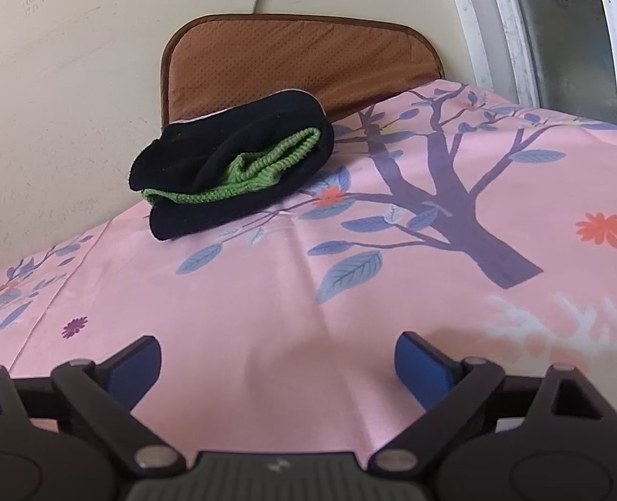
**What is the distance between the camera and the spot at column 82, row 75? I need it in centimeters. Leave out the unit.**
43.0

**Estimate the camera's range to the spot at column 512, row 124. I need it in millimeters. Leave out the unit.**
305

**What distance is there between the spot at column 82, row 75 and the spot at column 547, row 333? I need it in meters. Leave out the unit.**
0.548

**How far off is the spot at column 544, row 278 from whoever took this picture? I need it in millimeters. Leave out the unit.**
158

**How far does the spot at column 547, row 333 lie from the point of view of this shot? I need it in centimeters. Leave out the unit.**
13.4

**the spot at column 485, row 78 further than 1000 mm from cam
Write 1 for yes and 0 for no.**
0

